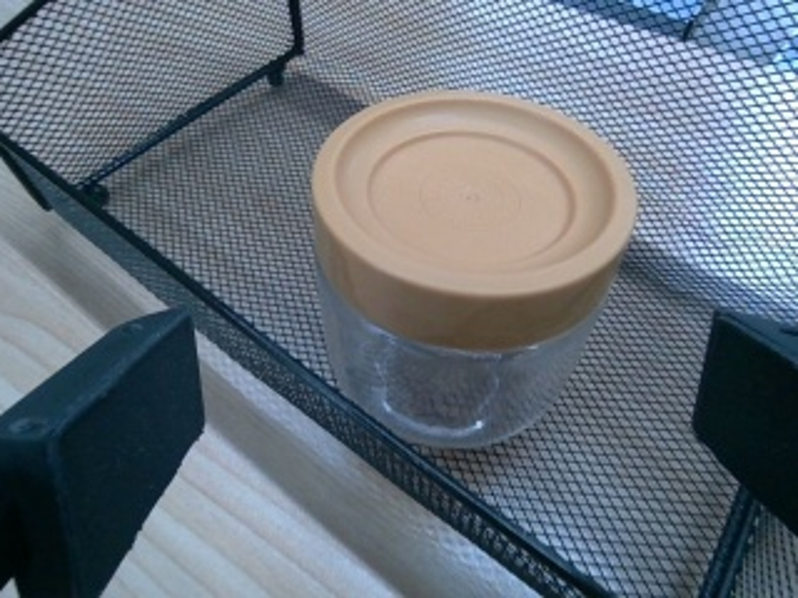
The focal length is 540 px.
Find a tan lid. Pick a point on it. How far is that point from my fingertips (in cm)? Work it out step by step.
Where the fingertips would meet: at (440, 330), depth: about 11.2 cm
Tan lid: at (477, 203), depth: about 13.3 cm
Ahead = object depth - fingertip depth = 13.3 - 11.2 = 2.1 cm
Right of the fingertips: about 1.1 cm
Down from the fingertips: about -3.0 cm
Straight-line distance = sqrt(ahead^2 + right^2 + down^2) = sqrt(2.1^2 + 1.1^2 + (-3.0)^2) = 3.8 cm
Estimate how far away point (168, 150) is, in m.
0.288
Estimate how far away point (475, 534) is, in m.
0.142
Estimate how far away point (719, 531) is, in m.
0.172
